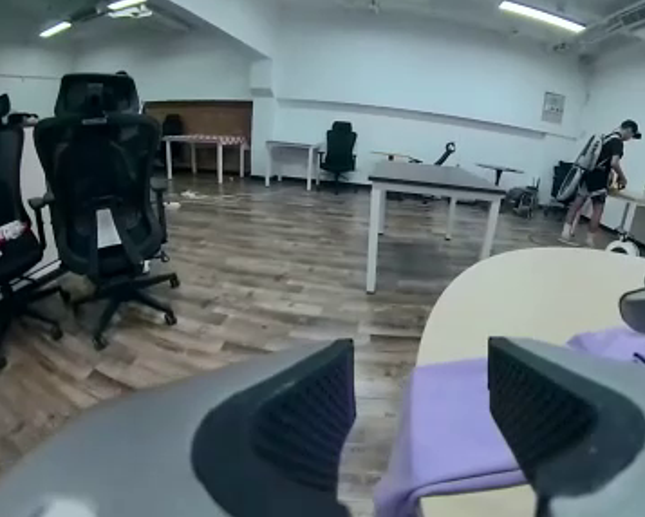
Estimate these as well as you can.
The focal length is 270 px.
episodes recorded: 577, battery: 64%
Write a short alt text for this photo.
Wide gripper view of a sparsely furnished office room
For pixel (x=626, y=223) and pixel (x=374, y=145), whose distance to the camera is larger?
Pixel (x=374, y=145) is deeper.
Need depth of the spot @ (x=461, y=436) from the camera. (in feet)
Maybe 0.6 feet.
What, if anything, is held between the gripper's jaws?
Nothing, the jaws are open
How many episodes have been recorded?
577 episodes
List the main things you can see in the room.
Office chairs, tables, purple cloth, a person, ceiling lights, wood-look floor
